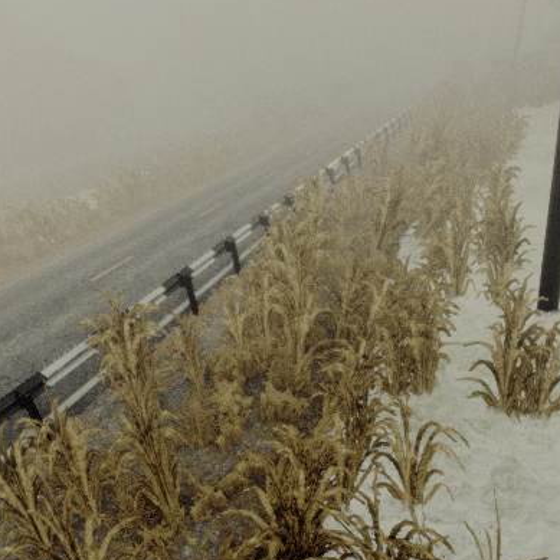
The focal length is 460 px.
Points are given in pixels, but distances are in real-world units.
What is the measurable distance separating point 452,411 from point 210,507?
3.62m

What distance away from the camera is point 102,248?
15120 millimetres

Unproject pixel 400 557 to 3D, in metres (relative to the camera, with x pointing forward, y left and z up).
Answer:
(3.55, -0.92, -2.16)

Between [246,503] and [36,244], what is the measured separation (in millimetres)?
16041

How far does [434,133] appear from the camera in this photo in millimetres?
17703

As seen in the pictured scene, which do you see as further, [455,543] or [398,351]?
[398,351]

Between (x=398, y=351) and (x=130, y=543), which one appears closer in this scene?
(x=130, y=543)

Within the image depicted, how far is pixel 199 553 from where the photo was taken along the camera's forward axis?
4243 millimetres

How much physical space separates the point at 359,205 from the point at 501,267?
6189 mm

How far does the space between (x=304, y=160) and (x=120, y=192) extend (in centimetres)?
953

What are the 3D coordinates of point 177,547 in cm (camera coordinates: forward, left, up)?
(430, 102, -266)

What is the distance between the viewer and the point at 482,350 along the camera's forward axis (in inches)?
309

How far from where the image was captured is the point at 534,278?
33.5 feet

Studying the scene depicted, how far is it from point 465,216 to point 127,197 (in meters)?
16.6

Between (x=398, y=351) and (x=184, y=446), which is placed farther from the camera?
(x=398, y=351)

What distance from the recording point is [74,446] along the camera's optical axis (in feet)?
14.1

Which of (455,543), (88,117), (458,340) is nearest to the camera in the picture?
(455,543)

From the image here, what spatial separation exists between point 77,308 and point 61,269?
4143 millimetres

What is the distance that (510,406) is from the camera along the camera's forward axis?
5.68 m

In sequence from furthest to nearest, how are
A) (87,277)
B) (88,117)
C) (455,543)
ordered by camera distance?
(88,117)
(87,277)
(455,543)
